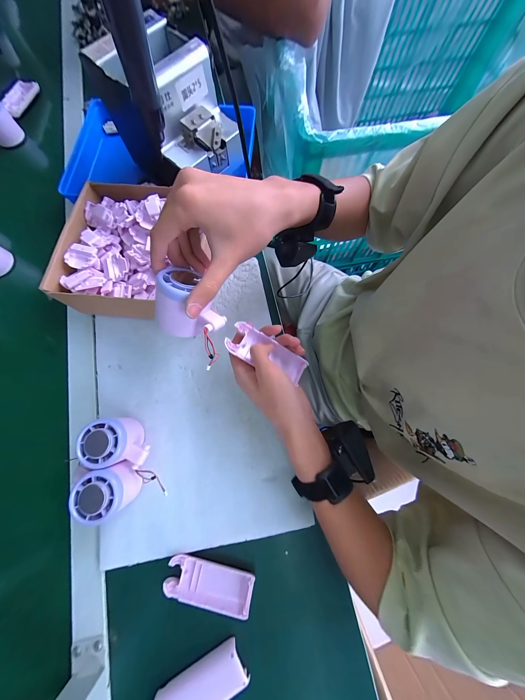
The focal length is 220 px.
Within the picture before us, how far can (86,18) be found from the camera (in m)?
0.530

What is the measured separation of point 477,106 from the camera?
7.69 inches

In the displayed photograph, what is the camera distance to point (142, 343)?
0.347 m

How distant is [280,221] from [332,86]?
708mm

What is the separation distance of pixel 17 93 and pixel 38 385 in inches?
28.30

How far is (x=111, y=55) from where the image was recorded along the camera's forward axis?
286 millimetres

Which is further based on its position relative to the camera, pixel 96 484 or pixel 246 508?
pixel 246 508

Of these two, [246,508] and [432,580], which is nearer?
[432,580]

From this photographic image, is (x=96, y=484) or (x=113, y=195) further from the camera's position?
(x=113, y=195)

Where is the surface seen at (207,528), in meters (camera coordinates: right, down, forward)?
(-0.070, 0.225, 0.282)

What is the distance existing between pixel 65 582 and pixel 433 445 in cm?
91.2

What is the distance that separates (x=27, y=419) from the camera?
2.280ft

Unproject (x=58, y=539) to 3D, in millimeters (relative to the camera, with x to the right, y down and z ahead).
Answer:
(-572, 532, 628)

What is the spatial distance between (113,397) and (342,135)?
55.1 cm

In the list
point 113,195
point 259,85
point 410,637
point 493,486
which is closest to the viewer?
point 493,486

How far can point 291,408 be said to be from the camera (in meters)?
0.251

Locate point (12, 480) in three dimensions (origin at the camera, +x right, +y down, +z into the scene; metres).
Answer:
(-0.709, 0.371, 0.634)

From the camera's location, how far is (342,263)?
2.523ft

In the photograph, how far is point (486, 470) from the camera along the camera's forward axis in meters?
0.174

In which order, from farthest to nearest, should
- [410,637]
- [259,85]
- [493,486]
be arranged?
[259,85]
[410,637]
[493,486]

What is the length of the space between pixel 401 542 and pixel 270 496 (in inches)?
5.71

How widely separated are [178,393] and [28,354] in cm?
68.5

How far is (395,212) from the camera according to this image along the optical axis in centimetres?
27.6
